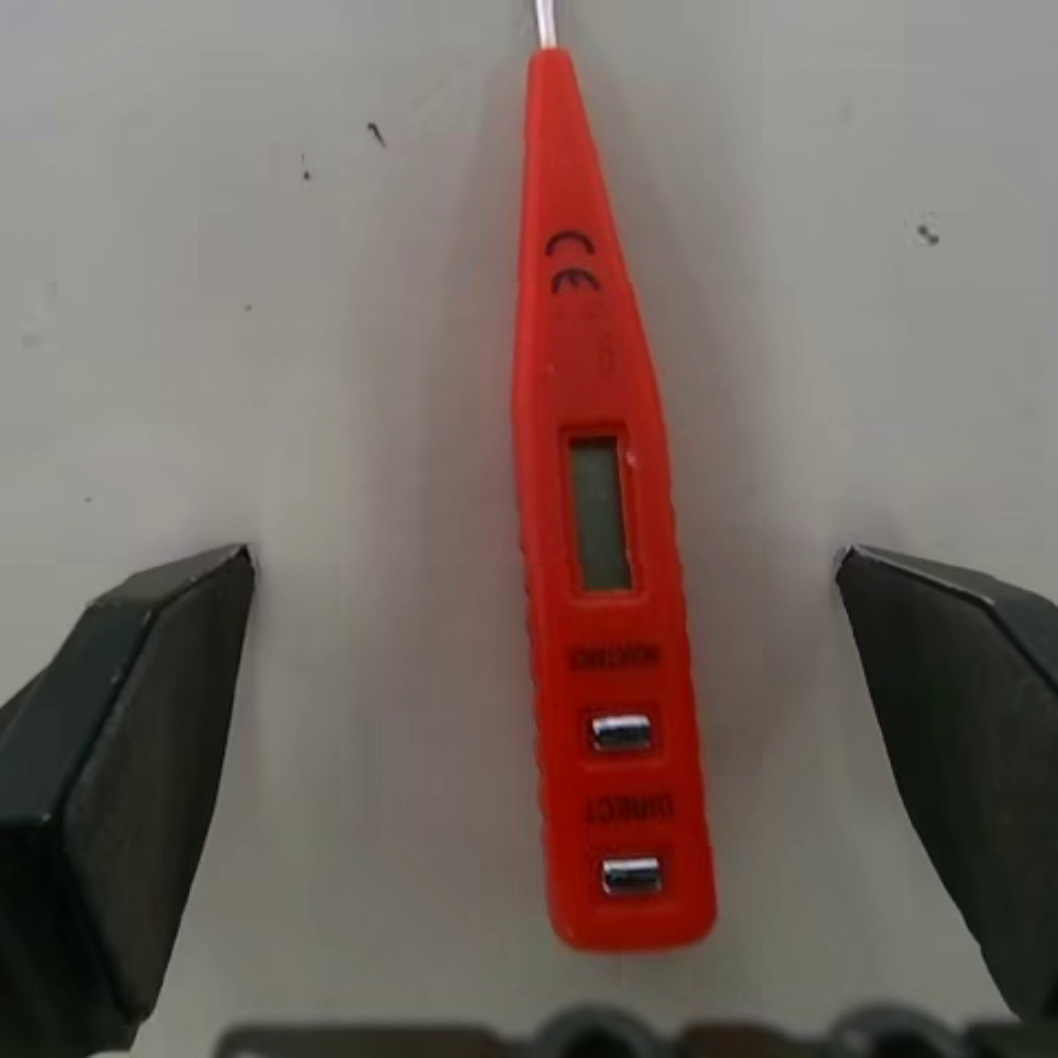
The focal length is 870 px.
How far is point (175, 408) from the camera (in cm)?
10.4
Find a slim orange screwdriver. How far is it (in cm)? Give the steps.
Position in the image: (600, 552)
Edge pixels: (561, 49), (636, 946)
Size in the image = sqrt((636 - 561)**2 + (946 - 49)**2) = 900 px
Real size ~ 10.1 cm
Depth = focal length * real size / size in the image = 870 * 10.1 / 900 = 9.8 cm
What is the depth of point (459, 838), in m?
0.099
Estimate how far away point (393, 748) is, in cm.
10.0
